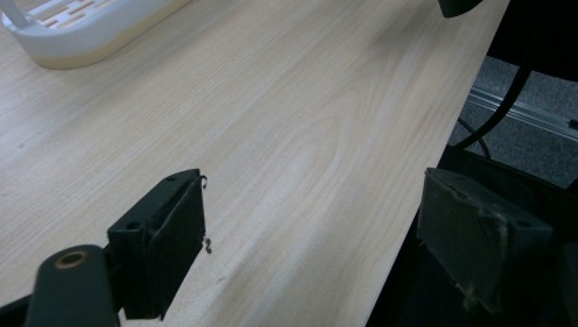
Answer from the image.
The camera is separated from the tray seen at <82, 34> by 18.4 cm.
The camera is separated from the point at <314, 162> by 16.0 cm.
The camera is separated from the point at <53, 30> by 17.9 cm.
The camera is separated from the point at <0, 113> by 17.3 cm.
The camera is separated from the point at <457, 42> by 22.8 cm.
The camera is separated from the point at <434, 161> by 16.4 cm.
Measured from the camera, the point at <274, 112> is 18.0 cm away.
